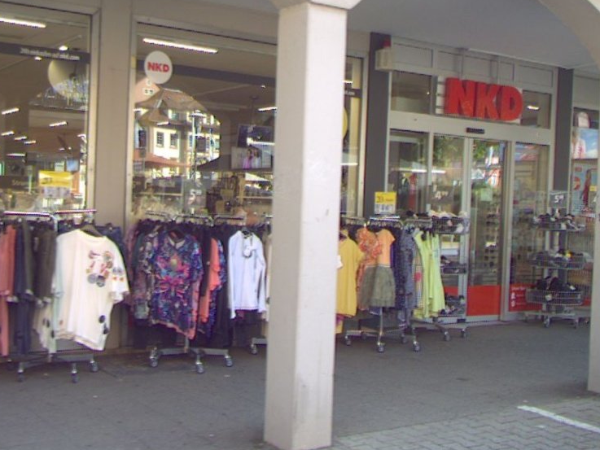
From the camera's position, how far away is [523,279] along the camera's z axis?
36.5 feet

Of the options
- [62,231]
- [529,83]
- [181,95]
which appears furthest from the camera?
[181,95]

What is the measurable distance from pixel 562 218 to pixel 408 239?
3.11 meters

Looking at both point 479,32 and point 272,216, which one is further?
point 479,32

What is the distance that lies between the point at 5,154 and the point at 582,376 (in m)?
31.7

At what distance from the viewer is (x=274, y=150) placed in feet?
16.2

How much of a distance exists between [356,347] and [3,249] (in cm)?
372

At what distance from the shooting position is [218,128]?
1966cm

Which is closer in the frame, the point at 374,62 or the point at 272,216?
the point at 272,216

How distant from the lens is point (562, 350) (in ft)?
27.8

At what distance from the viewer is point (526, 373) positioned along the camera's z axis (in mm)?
7337

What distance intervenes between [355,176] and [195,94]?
16.2 ft

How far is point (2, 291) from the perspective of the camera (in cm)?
568

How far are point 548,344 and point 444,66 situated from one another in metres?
3.36

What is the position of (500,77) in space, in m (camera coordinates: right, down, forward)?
(2.46, -1.79, 10.67)

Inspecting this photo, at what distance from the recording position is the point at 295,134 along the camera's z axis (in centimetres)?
486

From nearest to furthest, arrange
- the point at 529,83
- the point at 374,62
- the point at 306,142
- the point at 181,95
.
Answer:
1. the point at 306,142
2. the point at 374,62
3. the point at 529,83
4. the point at 181,95

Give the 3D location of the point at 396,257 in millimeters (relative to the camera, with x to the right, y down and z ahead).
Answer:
(912, 303, 8151)

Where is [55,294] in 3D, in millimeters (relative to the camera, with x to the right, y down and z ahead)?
(-1891, 516, 5996)

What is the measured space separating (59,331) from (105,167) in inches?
68.2

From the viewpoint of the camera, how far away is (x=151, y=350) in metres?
7.19

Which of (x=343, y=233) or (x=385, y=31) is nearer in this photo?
(x=343, y=233)

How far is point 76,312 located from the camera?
6.01 m
